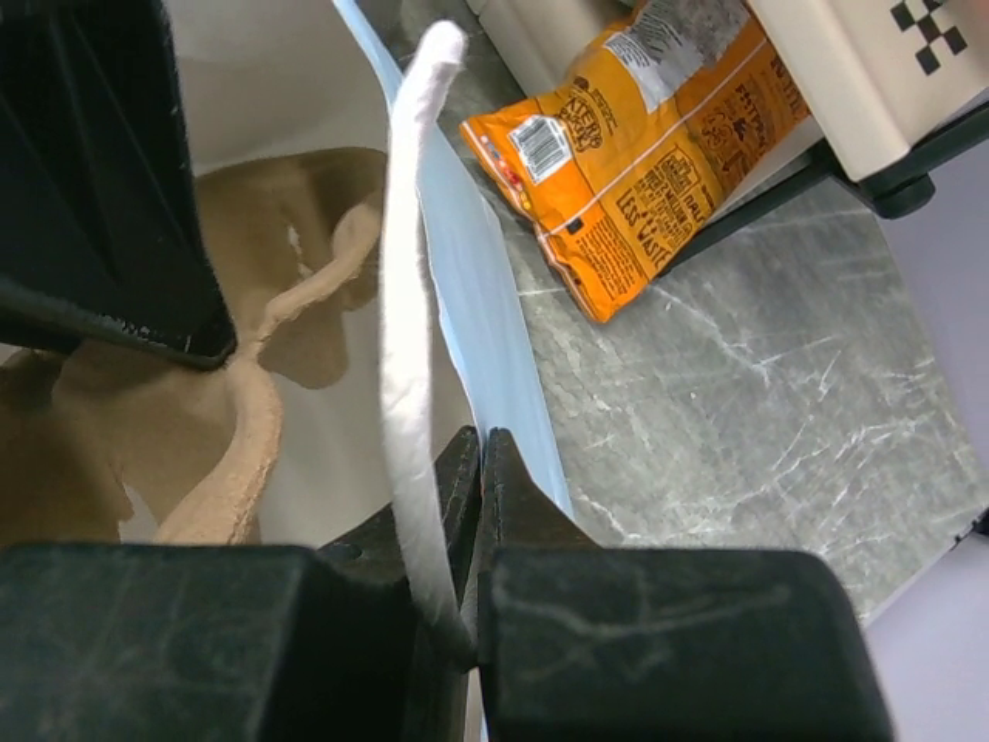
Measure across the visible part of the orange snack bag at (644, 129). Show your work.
True size ≈ 15.3 cm
Edges: (588, 48), (707, 219)
Size in the image = √((707 - 588)² + (219 - 48)²) = 208 px
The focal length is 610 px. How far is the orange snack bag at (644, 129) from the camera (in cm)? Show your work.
Distance = focal length × true size / size in the image = 610 × 15.3 / 208 = 44.9 cm
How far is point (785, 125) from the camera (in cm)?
50.0
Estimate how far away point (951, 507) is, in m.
0.594
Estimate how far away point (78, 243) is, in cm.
10.6
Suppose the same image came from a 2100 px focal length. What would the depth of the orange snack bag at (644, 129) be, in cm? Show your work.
Distance = focal length × true size / size in the image = 2100 × 15.3 / 208 = 154.5 cm
